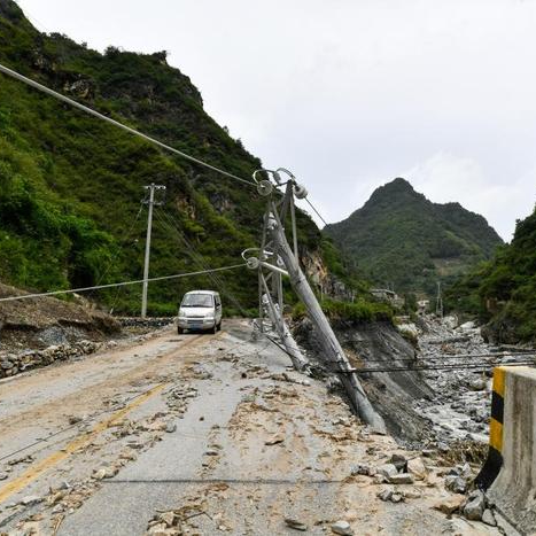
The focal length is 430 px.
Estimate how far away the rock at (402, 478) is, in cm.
418.0
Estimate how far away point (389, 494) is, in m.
3.883
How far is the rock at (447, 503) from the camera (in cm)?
363.9
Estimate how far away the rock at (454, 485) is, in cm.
397.9
